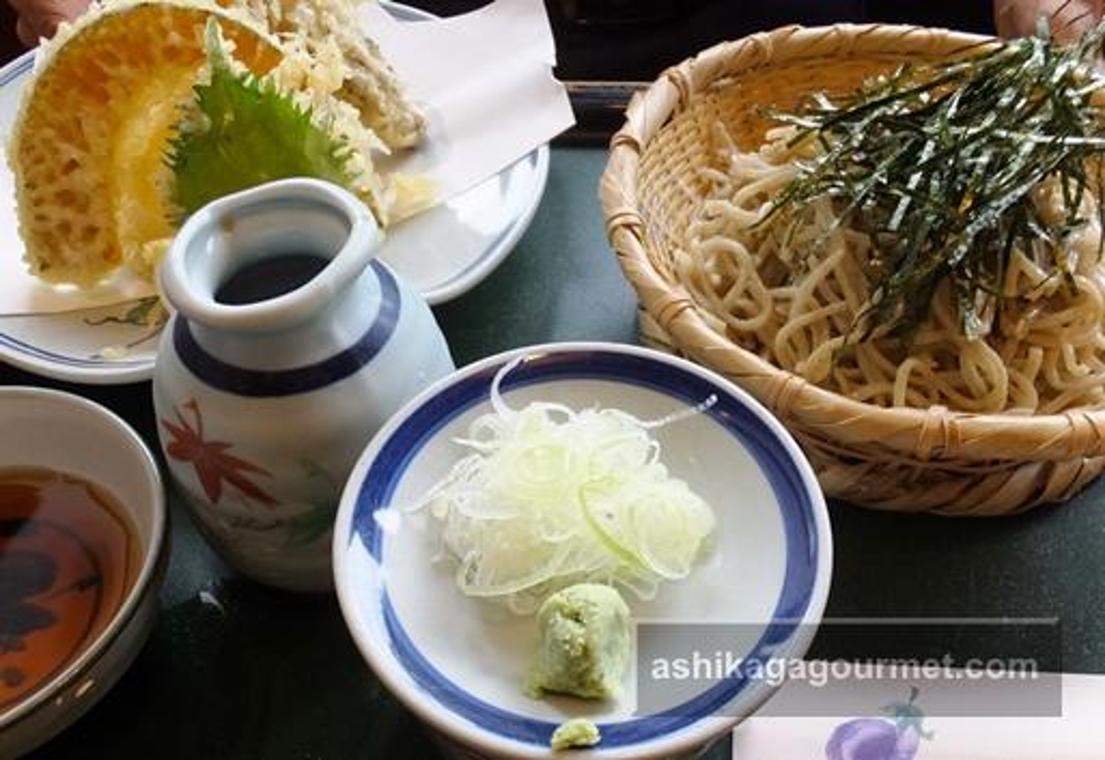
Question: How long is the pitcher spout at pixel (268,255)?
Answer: 5.3 cm

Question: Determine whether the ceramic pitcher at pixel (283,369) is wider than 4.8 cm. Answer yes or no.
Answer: Yes

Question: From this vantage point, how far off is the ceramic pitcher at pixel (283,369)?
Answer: 41.4 cm

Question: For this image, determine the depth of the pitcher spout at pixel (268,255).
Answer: 43.1 cm

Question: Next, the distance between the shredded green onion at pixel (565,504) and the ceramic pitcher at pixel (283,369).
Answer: 7.3 cm

